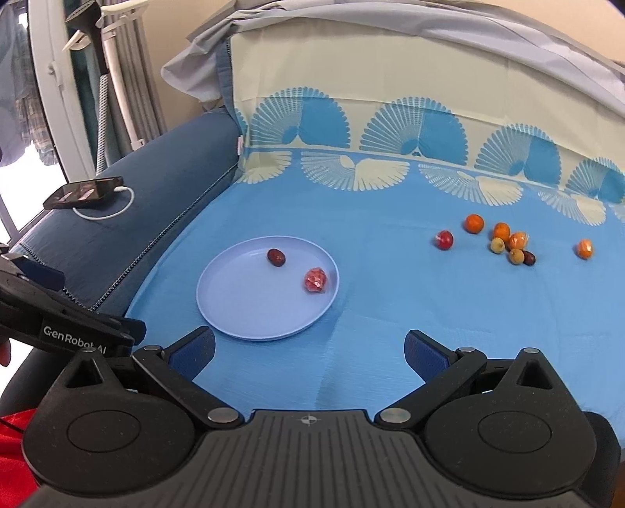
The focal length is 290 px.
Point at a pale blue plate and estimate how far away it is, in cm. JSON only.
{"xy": [250, 299], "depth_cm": 39.3}
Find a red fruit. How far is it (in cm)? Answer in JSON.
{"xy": [443, 238], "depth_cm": 43.3}
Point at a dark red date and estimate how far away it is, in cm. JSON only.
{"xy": [276, 256], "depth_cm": 43.6}
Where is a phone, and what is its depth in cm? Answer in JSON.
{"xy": [90, 193], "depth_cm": 35.2}
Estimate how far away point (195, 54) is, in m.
0.600
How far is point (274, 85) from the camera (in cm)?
63.9
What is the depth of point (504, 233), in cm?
42.0
